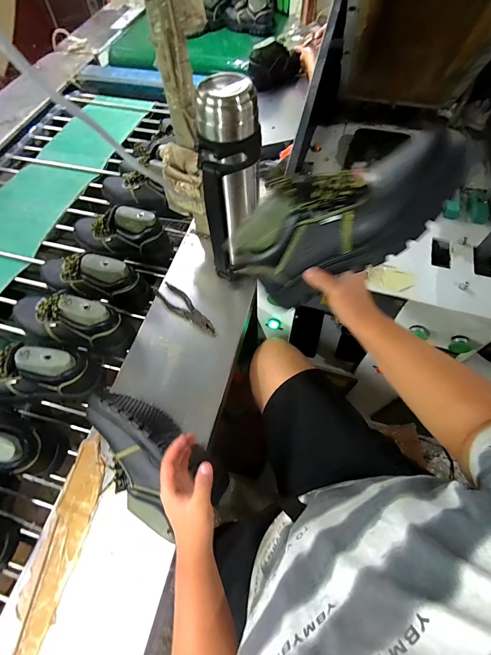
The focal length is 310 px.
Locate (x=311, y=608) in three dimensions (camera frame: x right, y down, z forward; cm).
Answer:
(5.7, 24.3, 26.8)

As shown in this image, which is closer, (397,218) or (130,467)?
(397,218)

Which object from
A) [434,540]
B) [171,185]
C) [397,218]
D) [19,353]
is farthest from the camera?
[171,185]

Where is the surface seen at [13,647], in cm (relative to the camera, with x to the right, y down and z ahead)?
(-35.7, 49.3, 47.8)

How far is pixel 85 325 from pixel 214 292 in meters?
0.313

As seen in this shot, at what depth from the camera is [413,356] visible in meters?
0.407

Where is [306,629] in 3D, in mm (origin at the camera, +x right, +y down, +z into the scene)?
(50, 244, 251)

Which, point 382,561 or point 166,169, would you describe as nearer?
point 382,561

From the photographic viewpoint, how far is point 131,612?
503mm

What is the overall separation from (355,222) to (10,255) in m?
1.012

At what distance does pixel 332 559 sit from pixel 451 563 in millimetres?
126

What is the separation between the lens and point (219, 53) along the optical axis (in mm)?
1867

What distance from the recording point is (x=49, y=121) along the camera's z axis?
4.527ft

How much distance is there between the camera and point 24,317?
77.2 cm

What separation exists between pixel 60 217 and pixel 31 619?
1.042 m

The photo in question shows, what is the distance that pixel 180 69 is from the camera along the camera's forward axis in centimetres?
54.8

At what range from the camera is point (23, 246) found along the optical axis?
3.253ft

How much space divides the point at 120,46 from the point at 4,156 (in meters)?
0.930

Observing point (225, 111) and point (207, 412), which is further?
point (207, 412)

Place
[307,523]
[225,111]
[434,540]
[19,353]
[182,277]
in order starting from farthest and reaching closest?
[182,277] → [19,353] → [225,111] → [307,523] → [434,540]

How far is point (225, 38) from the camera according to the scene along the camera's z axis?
1796 mm

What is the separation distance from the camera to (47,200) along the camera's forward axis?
1081 millimetres

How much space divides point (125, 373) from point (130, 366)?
1.9 centimetres
